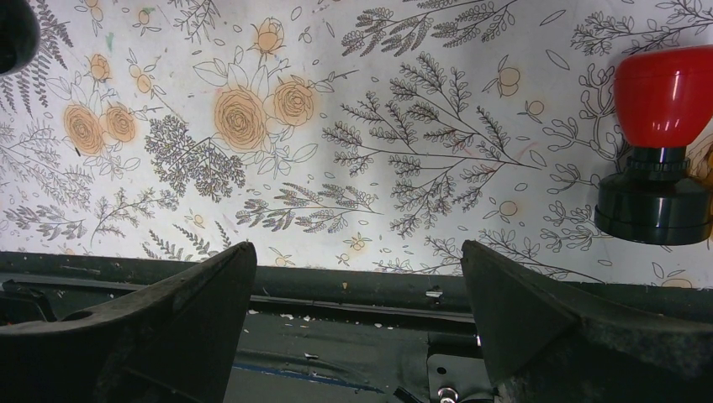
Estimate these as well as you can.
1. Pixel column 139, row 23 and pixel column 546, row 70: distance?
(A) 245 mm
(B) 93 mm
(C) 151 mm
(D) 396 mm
A
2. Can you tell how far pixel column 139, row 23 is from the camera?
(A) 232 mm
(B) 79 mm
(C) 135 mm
A
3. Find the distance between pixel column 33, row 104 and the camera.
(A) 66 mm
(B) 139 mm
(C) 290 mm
C
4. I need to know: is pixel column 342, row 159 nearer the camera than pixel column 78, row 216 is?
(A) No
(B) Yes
B
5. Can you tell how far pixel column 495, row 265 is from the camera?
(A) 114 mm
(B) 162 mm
A
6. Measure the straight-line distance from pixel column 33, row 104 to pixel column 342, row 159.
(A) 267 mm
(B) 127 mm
A
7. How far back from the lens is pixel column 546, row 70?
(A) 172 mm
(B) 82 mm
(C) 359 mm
A
